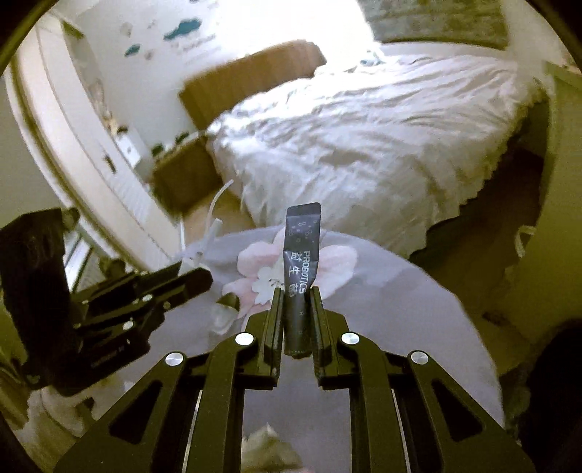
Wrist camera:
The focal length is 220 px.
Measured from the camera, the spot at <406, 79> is 40.1 in away.
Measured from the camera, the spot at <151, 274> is 6.0 in away.
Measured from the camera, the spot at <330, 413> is 5.6 in away.
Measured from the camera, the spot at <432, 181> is 16.9 in away.
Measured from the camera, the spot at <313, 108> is 46.6 in away.
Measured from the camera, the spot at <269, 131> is 44.9 in away.
